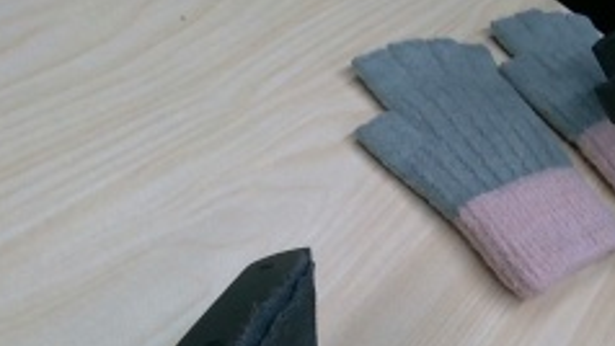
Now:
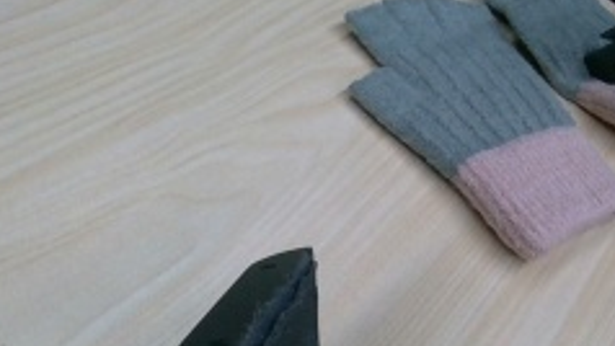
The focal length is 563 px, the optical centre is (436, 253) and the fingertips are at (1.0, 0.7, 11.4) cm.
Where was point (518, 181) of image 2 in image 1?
[517, 223]
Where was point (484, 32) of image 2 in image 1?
[485, 74]
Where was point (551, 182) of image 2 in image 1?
[548, 223]
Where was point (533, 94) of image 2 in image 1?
[532, 135]
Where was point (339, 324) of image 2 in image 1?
out of view
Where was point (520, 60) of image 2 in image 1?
[520, 102]
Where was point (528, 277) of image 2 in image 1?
[526, 316]
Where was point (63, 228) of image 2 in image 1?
[86, 275]
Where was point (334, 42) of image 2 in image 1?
[341, 87]
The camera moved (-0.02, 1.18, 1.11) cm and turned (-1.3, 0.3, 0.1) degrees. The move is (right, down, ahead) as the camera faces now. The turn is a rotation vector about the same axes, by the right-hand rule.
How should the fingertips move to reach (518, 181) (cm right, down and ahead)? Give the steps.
Same point in image 1: (517, 223)
Lens distortion: small
Corrected for the turn = (517, 223) rotated by (1.3, -0.3, -0.1) degrees = (514, 210)
Disparity in y = 210 − 181 = 29 px
Pixels from centre = 210 − 253 = -43 px
Depth = (focal length × move down − pixels from centre × move ahead) / disparity = (563 × 1.18 − (-43) × 1.11) / 29 = (664.34 − (-47.73)) / 29 = 712.07 / 29 = 24.6 cm
Right of the camera = (x − centre x) × depth / focal length = (518 − 436) × 24.6 / 563 = 3.6 cm
Down from the camera = (y − centre y) × depth / focal length = (181 − 253) × 24.6 / 563 = -3.1 cm
Offset = (right, down, depth) − fingertips = (3.6, -3.1, 24.6) − (1.0, 0.7, 11.4) = (2.6, -3.8, 13.2) cm
Is that point where the fingertips would close? no
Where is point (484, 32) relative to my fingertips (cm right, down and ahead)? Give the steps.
Same point in image 1: (485, 74)
Lens distortion: small
Corrected for the turn = (485, 74) rotated by (1.3, -0.3, -0.1) degrees = (482, 60)
Disparity in y = 60 − 32 = 28 px
Pixels from centre = 60 − 253 = -193 px
Depth = (focal length × move down − pixels from centre × move ahead) / disparity = (563 × 1.18 − (-193) × 1.11) / 28 = (664.34 − (-214.23)) / 28 = 878.57 / 28 = 31.4 cm
Right of the camera = (x − centre x) × depth / focal length = (484 − 436) × 31.4 / 563 = 2.7 cm
Down from the camera = (y − centre y) × depth / focal length = (32 − 253) × 31.4 / 563 = -12.3 cm
Offset = (right, down, depth) − fingertips = (2.7, -12.3, 31.4) − (1.0, 0.7, 11.4) = (1.7, -13.0, 20.0) cm
Is that point where the fingertips would close? no
